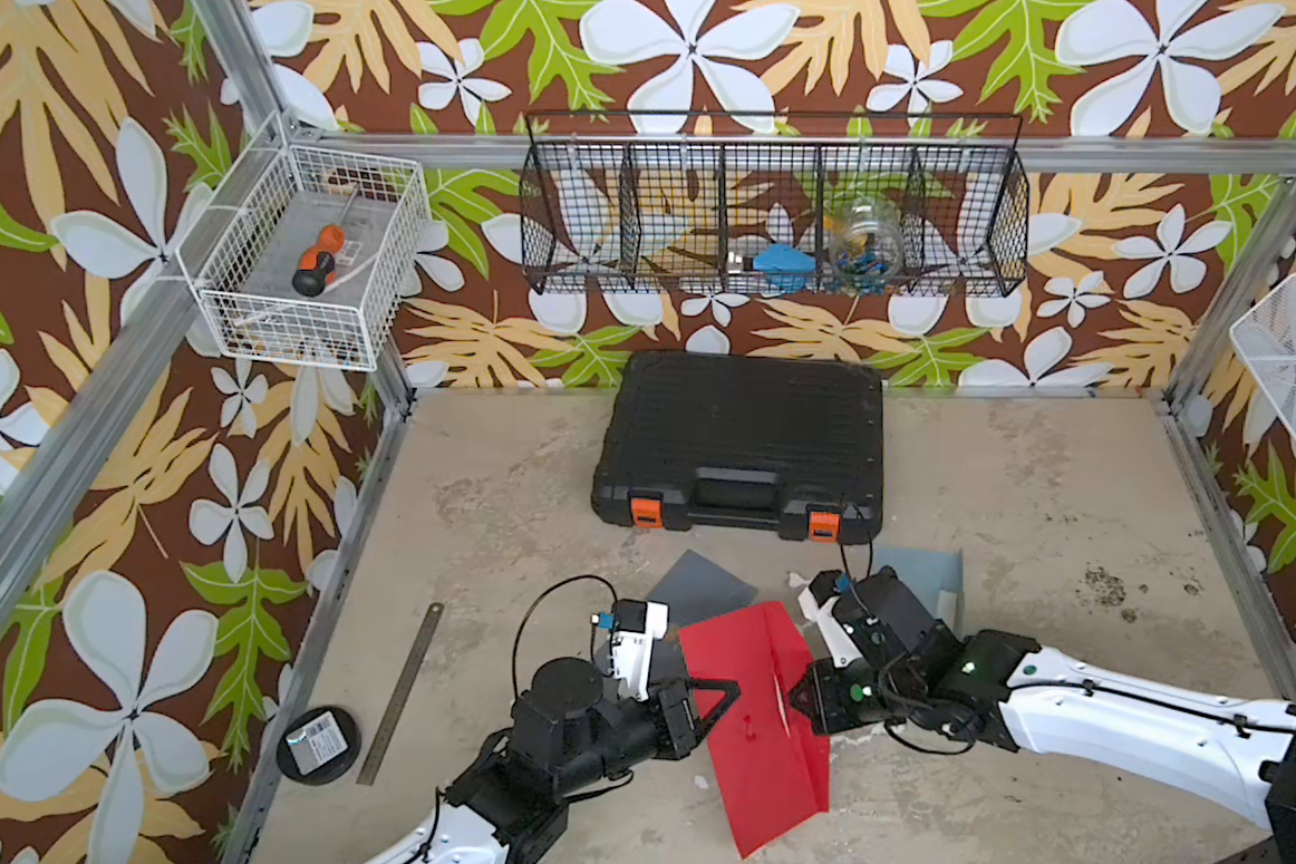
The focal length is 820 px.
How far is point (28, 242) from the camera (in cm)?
61.6
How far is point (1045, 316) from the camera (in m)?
1.17
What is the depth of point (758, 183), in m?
0.97
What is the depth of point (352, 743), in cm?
88.4
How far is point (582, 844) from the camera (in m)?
0.83
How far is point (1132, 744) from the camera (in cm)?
52.1
